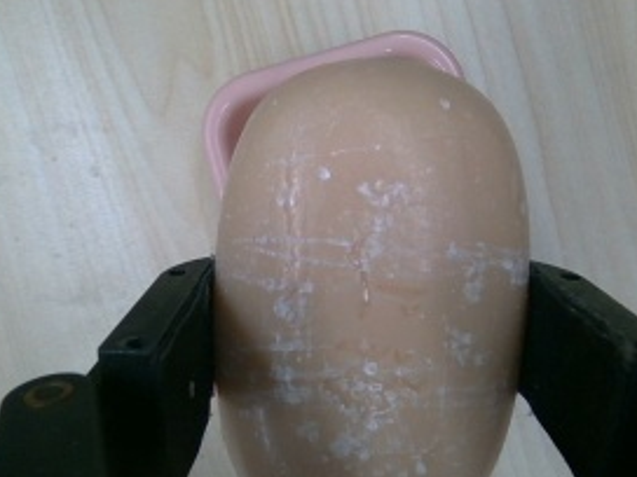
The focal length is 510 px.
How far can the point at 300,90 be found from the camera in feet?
0.27

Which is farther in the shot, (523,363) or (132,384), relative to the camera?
(523,363)

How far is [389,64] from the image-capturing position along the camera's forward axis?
0.274ft

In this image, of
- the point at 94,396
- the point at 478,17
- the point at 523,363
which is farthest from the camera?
the point at 478,17

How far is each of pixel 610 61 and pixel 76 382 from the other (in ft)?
0.68

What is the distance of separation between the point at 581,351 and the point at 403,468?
0.03 meters

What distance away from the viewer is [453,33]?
19.2cm

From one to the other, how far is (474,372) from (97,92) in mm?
173

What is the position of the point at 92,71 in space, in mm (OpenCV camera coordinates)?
(-84, -62, 191)

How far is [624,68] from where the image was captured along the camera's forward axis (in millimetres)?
193

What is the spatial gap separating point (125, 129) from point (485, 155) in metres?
0.15

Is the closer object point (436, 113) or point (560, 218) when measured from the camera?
point (436, 113)

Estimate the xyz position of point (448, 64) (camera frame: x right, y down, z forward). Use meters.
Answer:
(0.041, -0.054, 0.161)

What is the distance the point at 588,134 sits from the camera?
0.19 m

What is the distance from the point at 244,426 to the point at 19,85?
17.2cm

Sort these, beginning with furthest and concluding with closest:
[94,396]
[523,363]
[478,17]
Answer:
[478,17] > [523,363] > [94,396]

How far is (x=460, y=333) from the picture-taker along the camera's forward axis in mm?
76

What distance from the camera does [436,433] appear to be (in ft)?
0.25

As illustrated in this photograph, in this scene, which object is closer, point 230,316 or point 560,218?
point 230,316

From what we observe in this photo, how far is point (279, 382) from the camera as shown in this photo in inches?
3.02

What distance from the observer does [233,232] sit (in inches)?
3.18

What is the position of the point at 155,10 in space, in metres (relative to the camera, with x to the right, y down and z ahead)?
(-0.061, -0.085, 0.191)

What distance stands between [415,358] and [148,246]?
0.462ft
